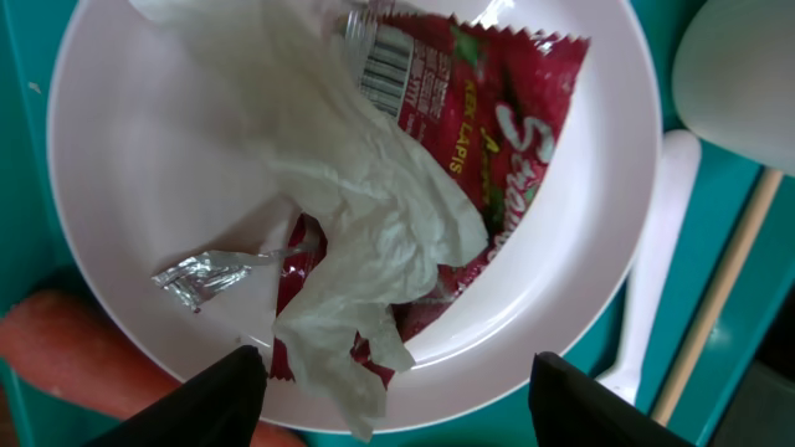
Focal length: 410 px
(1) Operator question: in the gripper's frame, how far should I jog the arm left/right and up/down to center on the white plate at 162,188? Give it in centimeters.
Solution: 7.9 cm to the left / 2.4 cm up
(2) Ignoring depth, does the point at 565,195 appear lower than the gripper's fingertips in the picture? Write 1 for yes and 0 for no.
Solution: 0
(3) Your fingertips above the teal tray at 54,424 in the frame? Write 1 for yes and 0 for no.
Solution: 1
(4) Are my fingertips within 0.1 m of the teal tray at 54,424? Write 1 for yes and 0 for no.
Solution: 0
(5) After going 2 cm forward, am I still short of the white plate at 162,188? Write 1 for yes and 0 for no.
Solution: 1
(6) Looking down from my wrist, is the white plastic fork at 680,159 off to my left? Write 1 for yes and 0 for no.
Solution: 0
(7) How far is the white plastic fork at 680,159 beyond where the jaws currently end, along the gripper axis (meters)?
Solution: roughly 0.072 m
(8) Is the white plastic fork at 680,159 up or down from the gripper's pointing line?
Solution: up
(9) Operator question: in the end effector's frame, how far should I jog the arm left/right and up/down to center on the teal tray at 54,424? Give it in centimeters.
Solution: 14.0 cm to the left / 7.2 cm down
